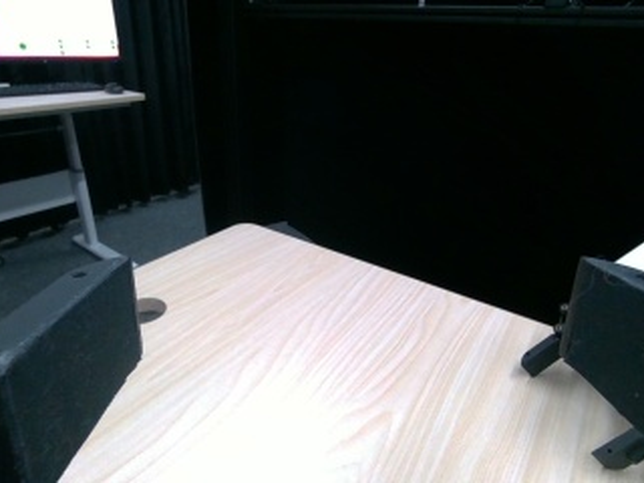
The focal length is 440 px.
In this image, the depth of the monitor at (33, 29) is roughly 162 cm.
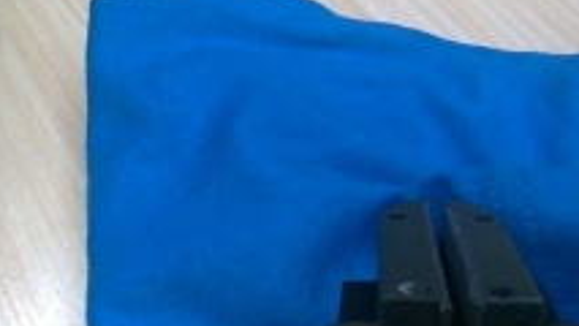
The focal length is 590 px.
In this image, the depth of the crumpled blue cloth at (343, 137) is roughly 14 cm.
